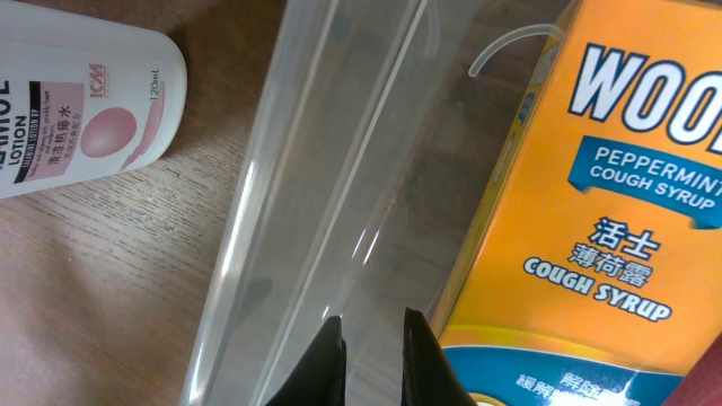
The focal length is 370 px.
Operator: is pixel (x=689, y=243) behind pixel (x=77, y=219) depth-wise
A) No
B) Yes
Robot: A) No
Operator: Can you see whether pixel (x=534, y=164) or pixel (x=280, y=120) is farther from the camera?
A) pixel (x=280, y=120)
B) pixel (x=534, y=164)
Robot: A) pixel (x=280, y=120)
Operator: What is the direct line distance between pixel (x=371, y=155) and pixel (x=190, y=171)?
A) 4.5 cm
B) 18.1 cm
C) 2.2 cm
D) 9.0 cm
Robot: D) 9.0 cm
